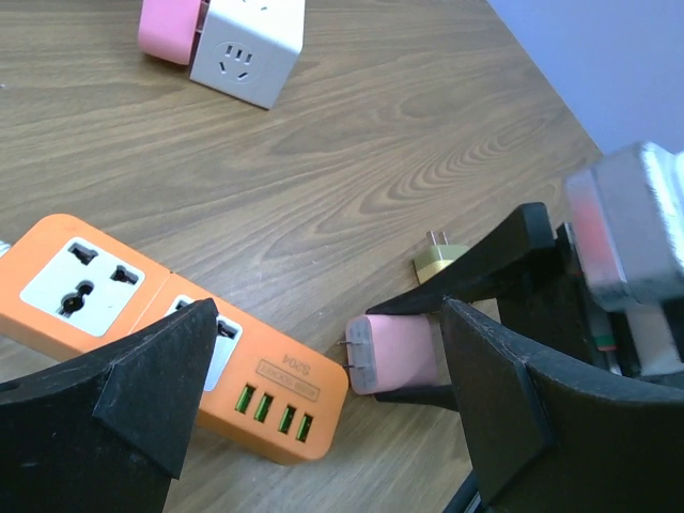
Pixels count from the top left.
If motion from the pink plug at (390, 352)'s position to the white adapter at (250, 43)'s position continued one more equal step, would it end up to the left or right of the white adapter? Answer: left
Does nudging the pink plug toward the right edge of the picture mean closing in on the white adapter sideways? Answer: no
